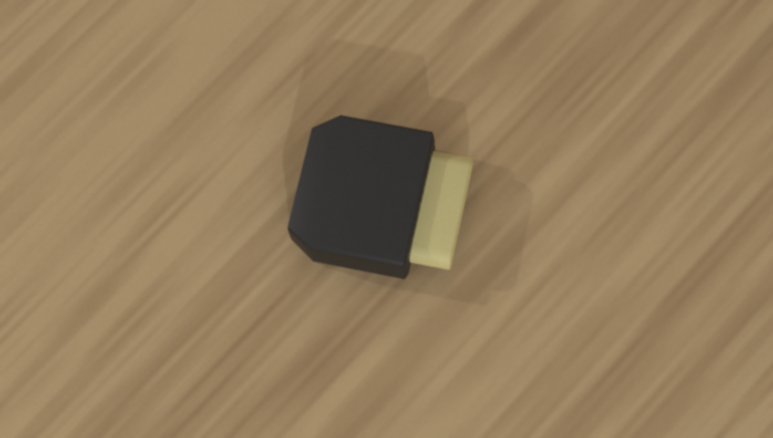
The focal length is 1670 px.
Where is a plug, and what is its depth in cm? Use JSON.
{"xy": [377, 198], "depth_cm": 37.9}
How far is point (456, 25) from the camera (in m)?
0.405
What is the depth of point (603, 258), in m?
0.384
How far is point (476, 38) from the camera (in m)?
0.403
